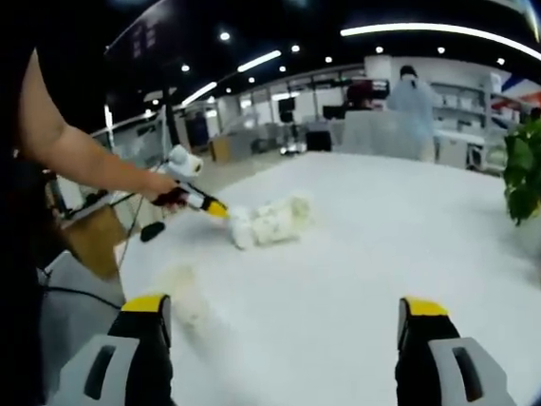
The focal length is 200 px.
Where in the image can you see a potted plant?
[535,193]

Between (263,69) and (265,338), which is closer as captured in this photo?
(265,338)

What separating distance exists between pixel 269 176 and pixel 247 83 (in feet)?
18.027

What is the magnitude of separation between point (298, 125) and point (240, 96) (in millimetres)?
1909

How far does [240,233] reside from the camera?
41.6 cm

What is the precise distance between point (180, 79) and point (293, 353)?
5788 millimetres

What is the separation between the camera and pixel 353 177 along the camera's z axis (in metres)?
0.724

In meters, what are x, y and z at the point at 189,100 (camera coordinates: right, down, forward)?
(-2.419, -3.025, 5.031)

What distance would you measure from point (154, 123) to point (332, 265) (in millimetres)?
6535

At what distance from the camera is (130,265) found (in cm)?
42.3

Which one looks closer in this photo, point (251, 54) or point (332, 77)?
point (251, 54)

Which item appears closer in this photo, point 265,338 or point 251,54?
point 265,338

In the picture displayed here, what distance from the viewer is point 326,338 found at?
0.675 ft

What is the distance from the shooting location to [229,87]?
514.1 cm

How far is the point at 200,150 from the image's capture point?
218.43 inches

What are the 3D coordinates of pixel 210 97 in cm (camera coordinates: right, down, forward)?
(-179.6, -309.1, 513.5)

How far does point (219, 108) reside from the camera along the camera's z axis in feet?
17.432

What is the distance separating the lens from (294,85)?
508.7cm
